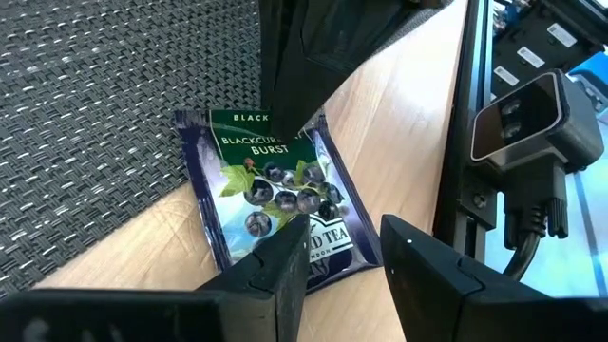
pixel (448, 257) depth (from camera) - 71 millimetres
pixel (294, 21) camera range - 127 millimetres
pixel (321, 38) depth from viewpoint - 129 millimetres
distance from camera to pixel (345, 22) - 123 millimetres
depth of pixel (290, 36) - 128 millimetres
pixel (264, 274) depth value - 66 millimetres
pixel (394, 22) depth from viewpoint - 126 millimetres
